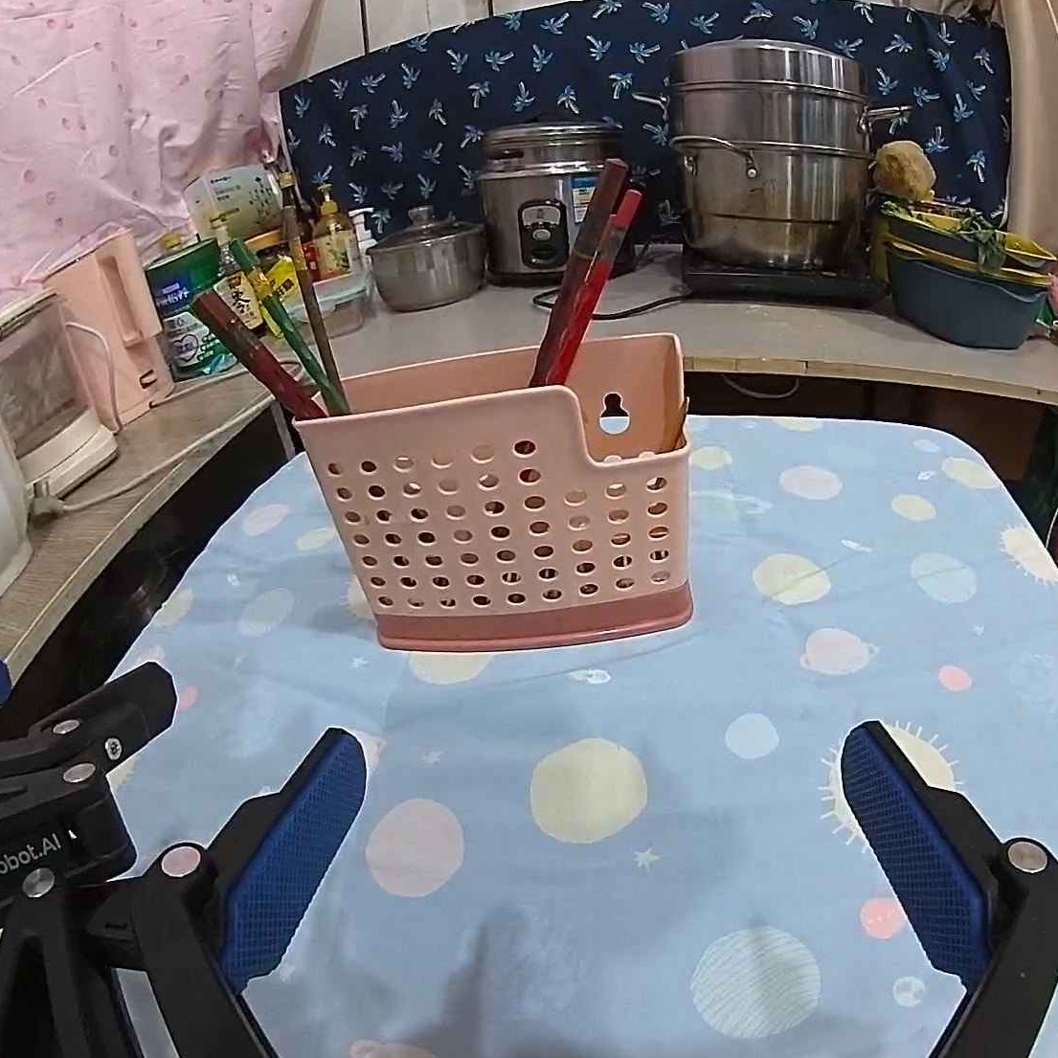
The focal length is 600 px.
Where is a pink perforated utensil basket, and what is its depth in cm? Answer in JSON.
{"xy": [497, 511], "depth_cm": 27.7}
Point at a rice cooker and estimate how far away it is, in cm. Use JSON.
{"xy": [540, 174], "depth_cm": 71.2}
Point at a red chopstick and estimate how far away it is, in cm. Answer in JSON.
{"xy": [566, 360], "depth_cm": 27.0}
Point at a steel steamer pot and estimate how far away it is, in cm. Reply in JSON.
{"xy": [769, 123], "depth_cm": 55.5}
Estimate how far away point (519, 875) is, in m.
0.224
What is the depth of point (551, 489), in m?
0.269
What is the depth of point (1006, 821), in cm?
20.8
